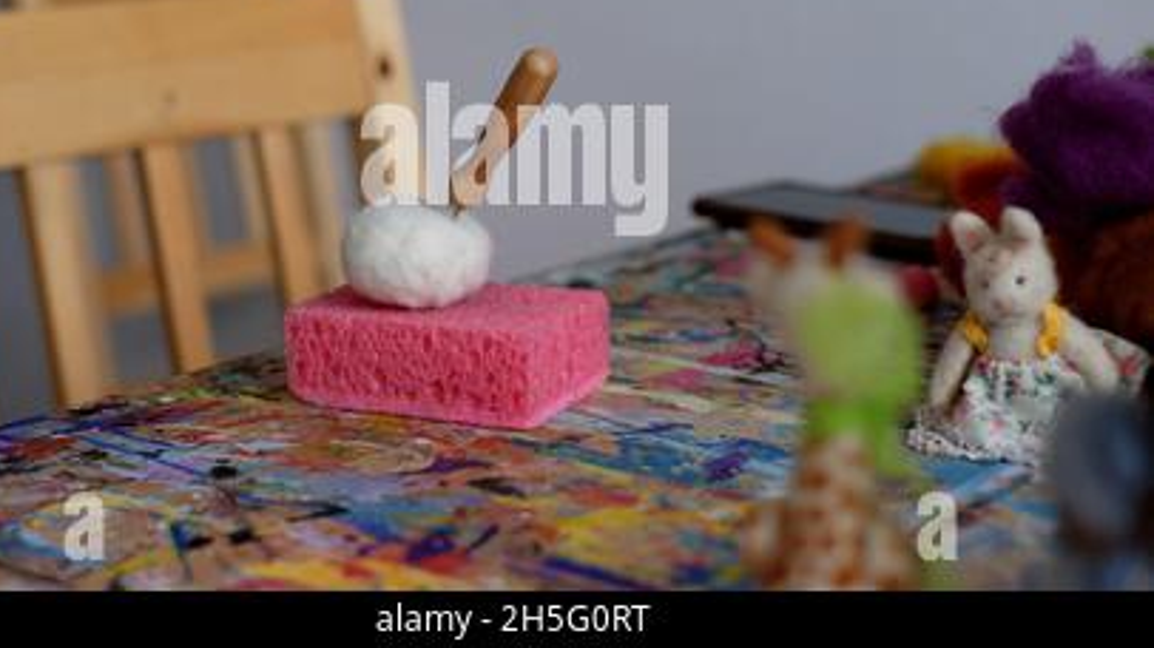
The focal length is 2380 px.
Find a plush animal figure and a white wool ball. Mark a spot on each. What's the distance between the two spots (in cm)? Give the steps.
Plush animal figure: pixel (839, 416), depth ~ 80.1 cm
White wool ball: pixel (416, 254), depth ~ 102.7 cm
Gap in the image plane ~ 15.9 cm
Depth gap = 102.7 - 80.1 = 22.6 cm
Distance = sqrt(gap in the image plane**2 + depth gap**2) = sqrt(15.9**2 + 22.6**2) = 27.6 cm
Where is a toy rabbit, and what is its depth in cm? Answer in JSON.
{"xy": [1007, 348], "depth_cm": 98.1}
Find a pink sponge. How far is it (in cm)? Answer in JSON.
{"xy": [453, 353], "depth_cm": 102.6}
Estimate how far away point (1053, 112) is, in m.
1.03
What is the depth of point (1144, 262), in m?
1.02
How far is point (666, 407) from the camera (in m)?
1.05
